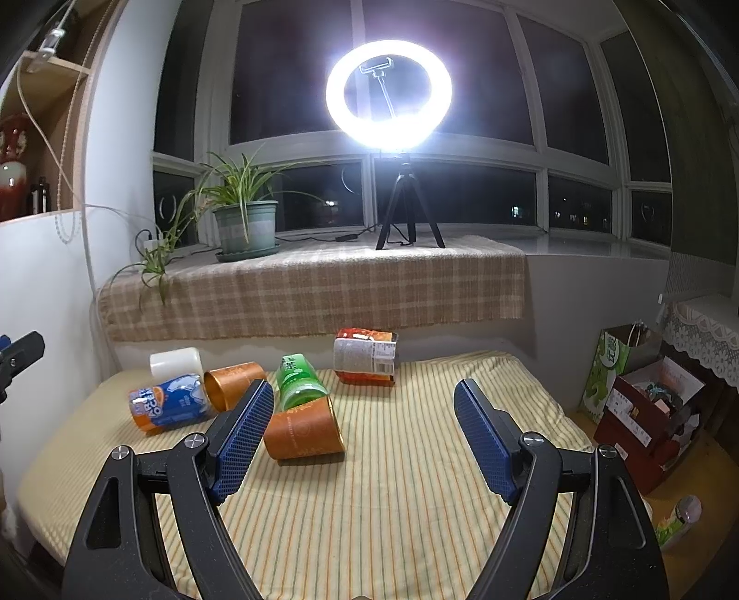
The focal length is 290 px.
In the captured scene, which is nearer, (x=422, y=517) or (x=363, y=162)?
(x=422, y=517)

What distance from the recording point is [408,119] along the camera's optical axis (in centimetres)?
46.3

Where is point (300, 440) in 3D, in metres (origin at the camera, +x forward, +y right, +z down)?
(0.271, -0.067, 0.141)

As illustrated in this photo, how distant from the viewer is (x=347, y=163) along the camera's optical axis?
43.63 inches

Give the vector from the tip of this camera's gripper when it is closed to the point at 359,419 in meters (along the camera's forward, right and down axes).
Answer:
(0.232, -0.008, 0.115)

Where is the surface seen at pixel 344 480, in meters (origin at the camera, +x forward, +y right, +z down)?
(0.262, -0.022, 0.185)

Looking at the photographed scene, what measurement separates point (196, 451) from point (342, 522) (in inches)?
8.54

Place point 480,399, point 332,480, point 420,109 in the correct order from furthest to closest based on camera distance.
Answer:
point 420,109, point 332,480, point 480,399

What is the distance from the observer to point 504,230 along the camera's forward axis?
1.214m

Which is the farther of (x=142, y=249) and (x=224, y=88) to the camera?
(x=224, y=88)

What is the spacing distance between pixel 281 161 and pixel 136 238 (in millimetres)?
692

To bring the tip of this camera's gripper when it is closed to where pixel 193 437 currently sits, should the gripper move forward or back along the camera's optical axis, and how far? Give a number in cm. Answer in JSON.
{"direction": "back", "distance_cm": 5.7}

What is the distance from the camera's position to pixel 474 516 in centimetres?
19.8

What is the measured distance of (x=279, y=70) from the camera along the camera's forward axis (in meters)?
0.923

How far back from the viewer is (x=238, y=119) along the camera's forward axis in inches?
38.84

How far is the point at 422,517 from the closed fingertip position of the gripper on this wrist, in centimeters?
18.8

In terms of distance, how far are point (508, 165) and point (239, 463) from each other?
4.814 ft

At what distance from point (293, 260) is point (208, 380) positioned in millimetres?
243

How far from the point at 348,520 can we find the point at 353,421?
154 mm

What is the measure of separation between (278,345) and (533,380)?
0.452 m

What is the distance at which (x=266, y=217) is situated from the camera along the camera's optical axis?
1.811ft

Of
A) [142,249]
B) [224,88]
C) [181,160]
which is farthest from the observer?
[224,88]

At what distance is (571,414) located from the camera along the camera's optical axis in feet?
2.020

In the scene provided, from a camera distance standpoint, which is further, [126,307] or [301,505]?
[126,307]

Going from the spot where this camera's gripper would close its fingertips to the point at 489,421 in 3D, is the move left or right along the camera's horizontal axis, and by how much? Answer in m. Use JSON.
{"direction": "right", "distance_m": 0.041}

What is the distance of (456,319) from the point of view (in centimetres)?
49.7

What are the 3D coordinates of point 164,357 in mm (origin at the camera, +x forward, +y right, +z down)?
(399, -347, 88)
